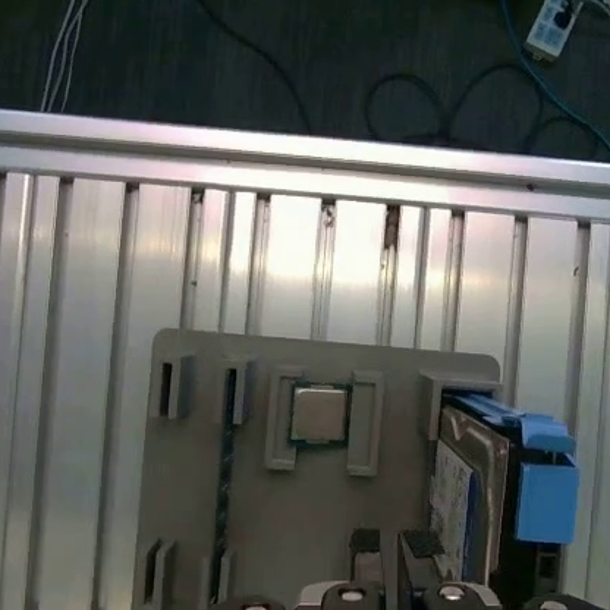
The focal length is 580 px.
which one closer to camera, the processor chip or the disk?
disk

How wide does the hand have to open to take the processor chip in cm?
3.1

